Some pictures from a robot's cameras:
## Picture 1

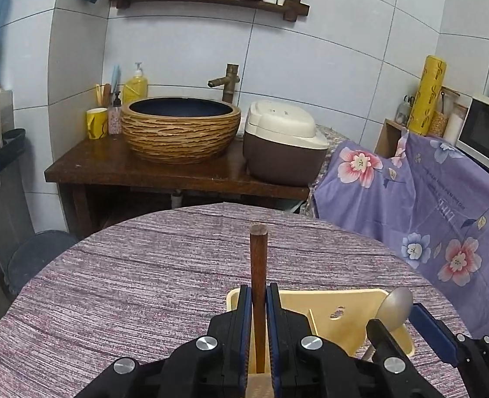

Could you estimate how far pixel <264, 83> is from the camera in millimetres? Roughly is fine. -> 1012
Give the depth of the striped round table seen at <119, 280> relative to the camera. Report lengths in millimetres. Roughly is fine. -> 354
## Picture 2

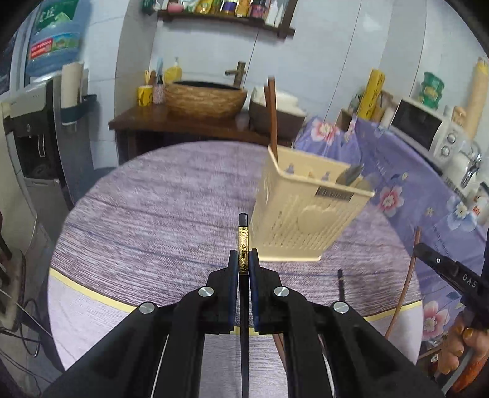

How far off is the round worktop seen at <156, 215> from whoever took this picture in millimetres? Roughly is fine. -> 299
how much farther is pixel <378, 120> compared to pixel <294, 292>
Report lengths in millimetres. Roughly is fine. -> 813
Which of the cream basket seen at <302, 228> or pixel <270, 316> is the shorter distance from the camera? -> pixel <270, 316>
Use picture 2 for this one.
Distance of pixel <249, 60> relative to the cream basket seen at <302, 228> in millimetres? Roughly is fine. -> 1064
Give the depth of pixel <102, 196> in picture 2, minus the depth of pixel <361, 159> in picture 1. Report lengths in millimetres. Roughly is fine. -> -430
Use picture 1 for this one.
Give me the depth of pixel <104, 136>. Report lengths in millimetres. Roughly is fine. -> 890
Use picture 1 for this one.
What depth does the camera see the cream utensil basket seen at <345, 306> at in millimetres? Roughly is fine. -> 204
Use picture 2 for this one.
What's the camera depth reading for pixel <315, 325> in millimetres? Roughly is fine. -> 59
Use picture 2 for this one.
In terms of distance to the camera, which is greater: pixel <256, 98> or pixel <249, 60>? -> pixel <249, 60>
